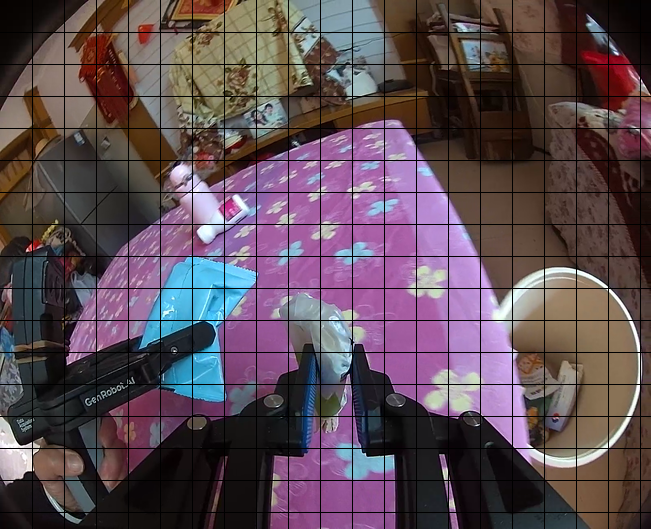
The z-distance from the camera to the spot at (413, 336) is 0.20 m.
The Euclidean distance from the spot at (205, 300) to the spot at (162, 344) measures 0.06 m.
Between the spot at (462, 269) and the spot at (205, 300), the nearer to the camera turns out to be the spot at (205, 300).
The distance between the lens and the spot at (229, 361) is 0.26 m.
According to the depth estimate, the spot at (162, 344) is 0.13 m from the camera.
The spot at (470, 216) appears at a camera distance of 0.86 m.
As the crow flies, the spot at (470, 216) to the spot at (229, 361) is 0.98 m.
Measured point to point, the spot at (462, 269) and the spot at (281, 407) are 0.22 m apart.
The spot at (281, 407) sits 0.07 m from the camera.
